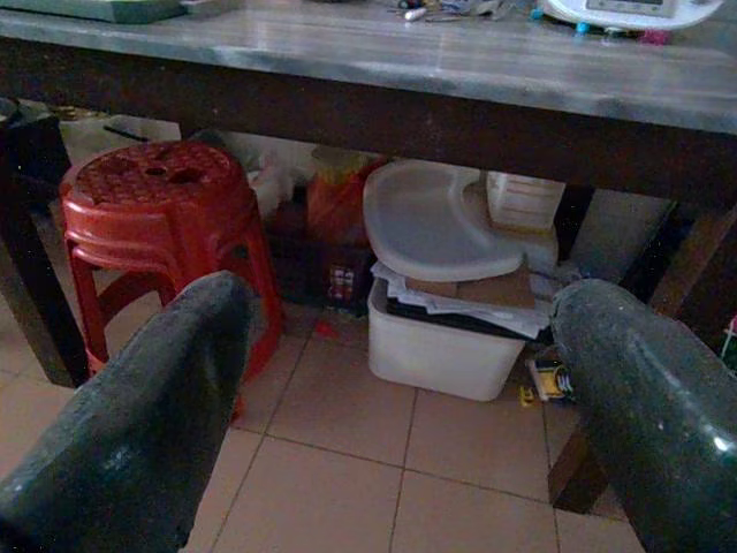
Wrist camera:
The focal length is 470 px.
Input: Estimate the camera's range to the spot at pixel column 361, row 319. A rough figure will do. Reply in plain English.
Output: Looking through the camera, the spot at pixel column 361, row 319 is about 111 centimeters away.
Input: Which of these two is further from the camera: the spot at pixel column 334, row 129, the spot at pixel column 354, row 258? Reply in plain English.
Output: Between the spot at pixel column 334, row 129 and the spot at pixel column 354, row 258, the one lying at greater depth is the spot at pixel column 354, row 258.
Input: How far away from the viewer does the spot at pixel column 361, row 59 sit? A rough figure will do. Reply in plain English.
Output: Looking through the camera, the spot at pixel column 361, row 59 is about 43 centimeters away.
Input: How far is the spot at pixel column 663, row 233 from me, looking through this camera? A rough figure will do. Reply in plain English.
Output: From the lens, the spot at pixel column 663, row 233 is about 105 centimeters away.
